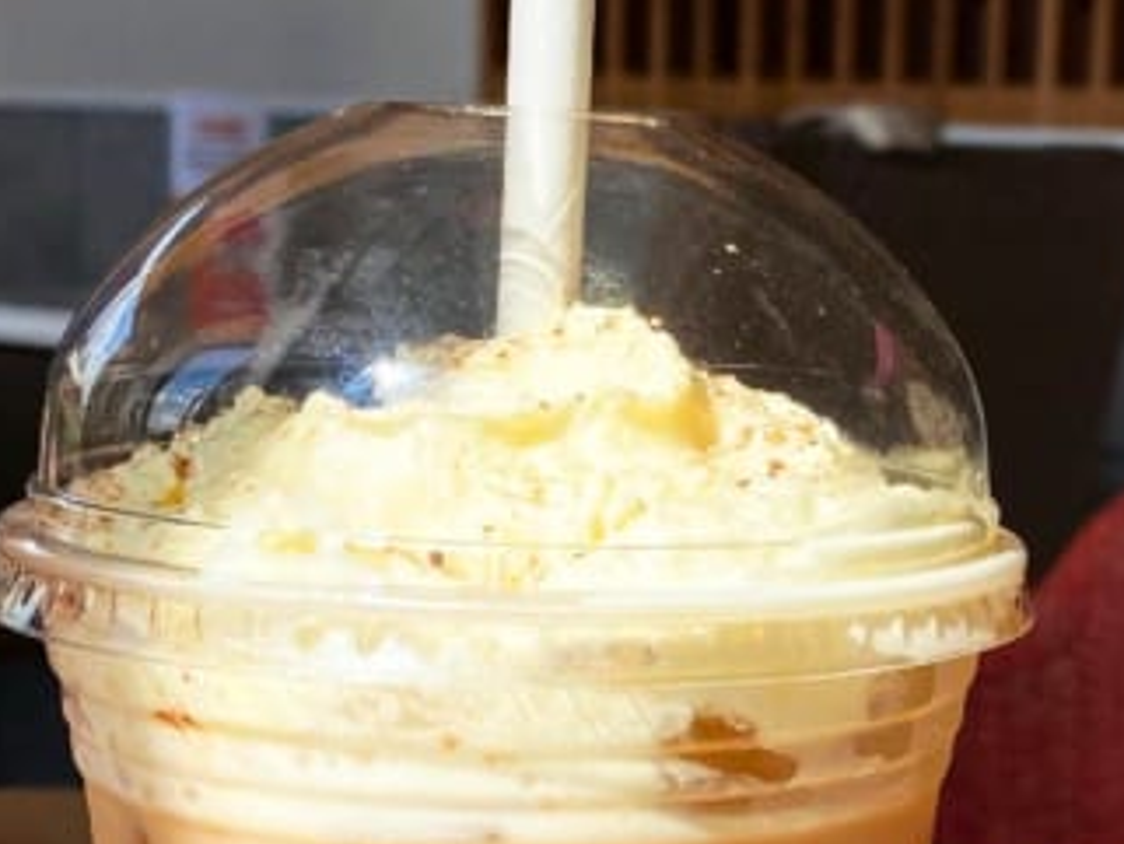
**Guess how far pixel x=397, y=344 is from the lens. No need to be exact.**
385mm

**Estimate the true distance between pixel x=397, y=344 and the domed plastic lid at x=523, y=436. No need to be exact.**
19mm

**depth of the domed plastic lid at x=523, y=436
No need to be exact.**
376mm

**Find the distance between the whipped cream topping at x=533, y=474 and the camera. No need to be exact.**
374mm

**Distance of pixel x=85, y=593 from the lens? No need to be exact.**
376mm

